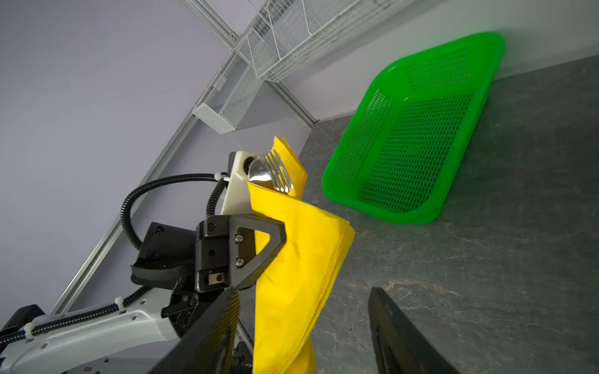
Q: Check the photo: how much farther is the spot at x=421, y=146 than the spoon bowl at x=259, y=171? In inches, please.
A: 10.3
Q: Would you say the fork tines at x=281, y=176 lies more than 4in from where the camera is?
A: Yes
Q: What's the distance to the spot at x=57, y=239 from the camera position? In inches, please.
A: 19.7
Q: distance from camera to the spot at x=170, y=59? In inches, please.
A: 24.7
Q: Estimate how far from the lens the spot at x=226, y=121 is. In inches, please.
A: 22.4
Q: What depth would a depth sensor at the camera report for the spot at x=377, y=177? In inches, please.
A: 20.0
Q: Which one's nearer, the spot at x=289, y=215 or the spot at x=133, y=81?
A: spot at x=289, y=215
